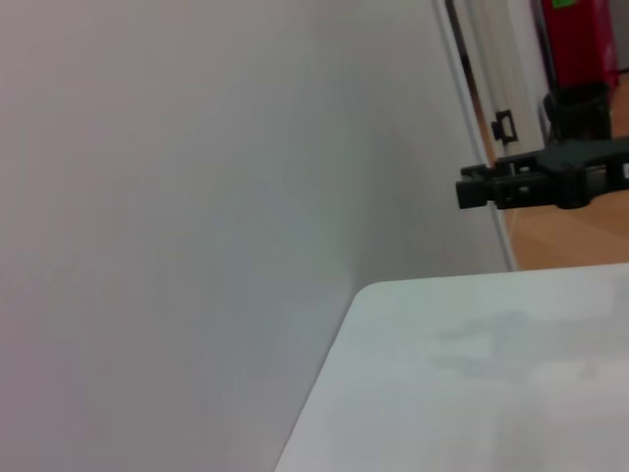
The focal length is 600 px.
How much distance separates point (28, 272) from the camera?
334 mm

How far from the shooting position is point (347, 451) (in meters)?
0.497

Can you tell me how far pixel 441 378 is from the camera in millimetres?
525

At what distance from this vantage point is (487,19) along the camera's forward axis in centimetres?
203.0

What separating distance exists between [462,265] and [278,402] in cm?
60.8

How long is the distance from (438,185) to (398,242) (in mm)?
215

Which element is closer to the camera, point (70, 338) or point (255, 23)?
point (70, 338)

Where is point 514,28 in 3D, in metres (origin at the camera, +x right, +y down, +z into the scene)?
(0.700, -0.716, 2.050)

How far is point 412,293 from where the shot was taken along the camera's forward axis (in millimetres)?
637

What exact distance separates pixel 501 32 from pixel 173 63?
73.09 inches

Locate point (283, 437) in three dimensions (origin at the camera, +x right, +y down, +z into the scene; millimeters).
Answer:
(-22, 176, 534)

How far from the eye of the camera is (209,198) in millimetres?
473

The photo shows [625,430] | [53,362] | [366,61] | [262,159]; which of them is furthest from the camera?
[366,61]

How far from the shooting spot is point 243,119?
20.49 inches

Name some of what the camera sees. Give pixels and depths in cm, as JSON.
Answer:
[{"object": "table", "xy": [472, 374], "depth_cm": 51.6}]

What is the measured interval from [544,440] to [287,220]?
284 mm

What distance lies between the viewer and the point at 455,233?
1034 millimetres

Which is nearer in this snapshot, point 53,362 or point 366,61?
point 53,362
